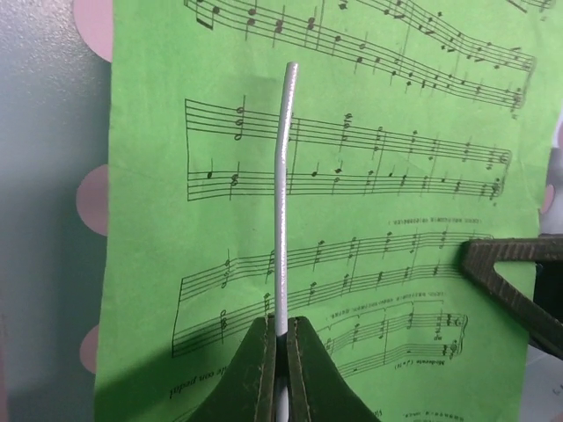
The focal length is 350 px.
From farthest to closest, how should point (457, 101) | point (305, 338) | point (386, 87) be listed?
point (457, 101), point (386, 87), point (305, 338)

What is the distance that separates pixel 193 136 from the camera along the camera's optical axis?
0.299 feet

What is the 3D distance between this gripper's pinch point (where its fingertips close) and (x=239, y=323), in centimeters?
1.8

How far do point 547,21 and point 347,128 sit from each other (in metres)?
0.114

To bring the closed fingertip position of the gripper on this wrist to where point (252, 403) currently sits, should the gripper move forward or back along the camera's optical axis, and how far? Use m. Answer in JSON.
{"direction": "back", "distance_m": 0.041}

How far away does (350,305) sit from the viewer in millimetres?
141

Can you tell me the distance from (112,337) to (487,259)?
0.163 meters

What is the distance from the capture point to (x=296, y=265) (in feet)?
0.386

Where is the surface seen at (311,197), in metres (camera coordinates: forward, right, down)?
(0.118, 0.011, -0.006)

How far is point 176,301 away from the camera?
0.094 m

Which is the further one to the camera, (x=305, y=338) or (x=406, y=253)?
(x=406, y=253)

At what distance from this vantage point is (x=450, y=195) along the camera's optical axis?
158mm

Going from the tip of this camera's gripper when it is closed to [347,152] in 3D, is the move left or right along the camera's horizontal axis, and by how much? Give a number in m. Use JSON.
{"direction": "right", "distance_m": 0.023}

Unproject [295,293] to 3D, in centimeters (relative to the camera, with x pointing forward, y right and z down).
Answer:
(11.9, 0.5, 2.7)

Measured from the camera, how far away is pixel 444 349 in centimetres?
17.5

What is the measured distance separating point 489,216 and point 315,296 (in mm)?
104

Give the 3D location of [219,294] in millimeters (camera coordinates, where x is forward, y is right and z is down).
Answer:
(103, -18, 24)

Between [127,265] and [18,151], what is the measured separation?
39 mm

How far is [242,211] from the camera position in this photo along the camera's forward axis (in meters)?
0.103

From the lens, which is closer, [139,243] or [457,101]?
[139,243]

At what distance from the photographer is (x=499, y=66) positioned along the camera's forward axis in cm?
14.9

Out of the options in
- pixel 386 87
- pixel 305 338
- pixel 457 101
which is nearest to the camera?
pixel 305 338

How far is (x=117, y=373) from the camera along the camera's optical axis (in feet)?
0.292

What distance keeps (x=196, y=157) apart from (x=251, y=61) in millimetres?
32

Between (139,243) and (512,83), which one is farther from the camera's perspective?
(512,83)

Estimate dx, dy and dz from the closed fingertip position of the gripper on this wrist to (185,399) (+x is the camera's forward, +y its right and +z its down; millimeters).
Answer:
(7, -29, 21)

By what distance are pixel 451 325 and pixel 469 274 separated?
28 mm
